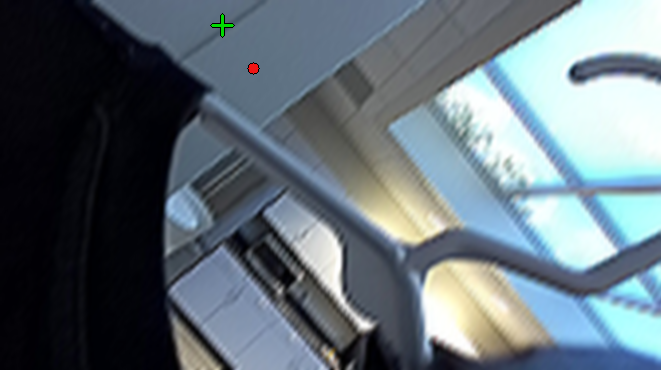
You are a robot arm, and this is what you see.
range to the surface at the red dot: 36.1 centimetres
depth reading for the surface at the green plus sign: 34.9 centimetres
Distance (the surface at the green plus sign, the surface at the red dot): 5.0 centimetres
